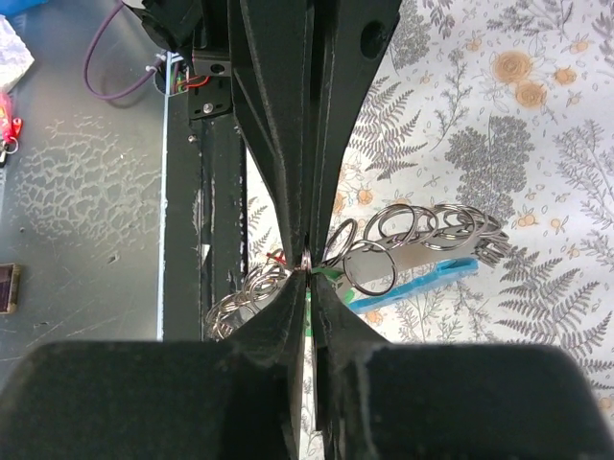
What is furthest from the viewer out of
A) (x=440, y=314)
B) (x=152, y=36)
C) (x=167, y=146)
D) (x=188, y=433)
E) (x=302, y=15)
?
(x=167, y=146)

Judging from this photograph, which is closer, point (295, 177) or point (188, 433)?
point (188, 433)

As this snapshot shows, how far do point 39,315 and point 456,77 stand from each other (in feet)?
2.216

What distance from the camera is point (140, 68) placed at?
60.2cm

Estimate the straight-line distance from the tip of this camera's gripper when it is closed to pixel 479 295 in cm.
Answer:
30.2

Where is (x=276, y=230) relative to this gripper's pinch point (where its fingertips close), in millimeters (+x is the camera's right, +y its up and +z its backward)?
(-42, 23, -325)

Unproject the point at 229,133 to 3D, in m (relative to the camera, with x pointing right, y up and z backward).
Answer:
(-0.113, 0.141, -0.524)

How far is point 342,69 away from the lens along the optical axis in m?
0.112

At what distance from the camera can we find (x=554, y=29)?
1.371ft

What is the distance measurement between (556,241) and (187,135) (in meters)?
0.484

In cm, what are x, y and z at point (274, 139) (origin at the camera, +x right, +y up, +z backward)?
(-1.1, 3.0, -12.1)

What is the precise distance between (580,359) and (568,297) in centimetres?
5.9

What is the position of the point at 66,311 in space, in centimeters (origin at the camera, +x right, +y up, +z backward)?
(-36.2, -11.5, -55.2)

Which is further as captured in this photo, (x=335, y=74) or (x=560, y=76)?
(x=560, y=76)

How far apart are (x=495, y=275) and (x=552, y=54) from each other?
0.257 meters

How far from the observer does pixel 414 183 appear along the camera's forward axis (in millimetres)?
433

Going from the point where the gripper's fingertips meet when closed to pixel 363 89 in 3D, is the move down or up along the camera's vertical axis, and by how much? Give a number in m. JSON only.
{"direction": "up", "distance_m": 0.064}

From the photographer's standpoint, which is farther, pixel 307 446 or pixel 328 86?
pixel 307 446

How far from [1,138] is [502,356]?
0.869 metres

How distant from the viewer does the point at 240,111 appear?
0.534 ft

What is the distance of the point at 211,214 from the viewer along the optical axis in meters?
0.508

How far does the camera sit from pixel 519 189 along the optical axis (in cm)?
39.7

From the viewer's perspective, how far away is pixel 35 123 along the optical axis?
658mm

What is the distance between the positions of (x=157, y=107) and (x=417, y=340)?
497 mm

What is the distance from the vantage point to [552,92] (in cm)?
40.5

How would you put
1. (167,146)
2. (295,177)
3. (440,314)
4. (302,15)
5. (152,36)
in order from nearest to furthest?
1. (302,15)
2. (295,177)
3. (440,314)
4. (152,36)
5. (167,146)

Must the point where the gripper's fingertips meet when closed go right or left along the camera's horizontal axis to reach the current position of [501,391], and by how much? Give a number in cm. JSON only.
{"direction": "right", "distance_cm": 1.7}
